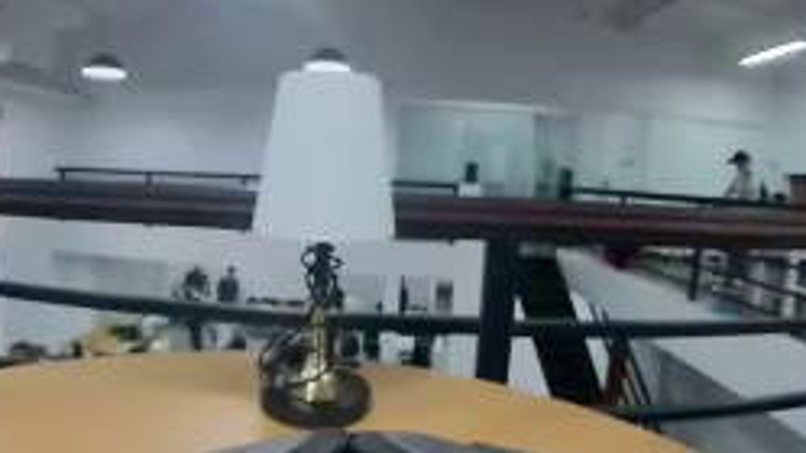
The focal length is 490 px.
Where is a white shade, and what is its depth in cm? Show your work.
Position in the image: (328, 189)
Edges: (323, 72), (323, 241)
Size in pixels = 241 − 72 = 169 px
True size ≈ 16.2 cm
Distance = focal length × true size ÷ size in pixels = 490 × 16.2 ÷ 169 = 47.0 cm
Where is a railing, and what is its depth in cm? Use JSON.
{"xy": [694, 241], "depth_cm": 77.9}
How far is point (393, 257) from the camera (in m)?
5.93
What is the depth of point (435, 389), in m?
0.59
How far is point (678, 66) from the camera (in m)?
5.33
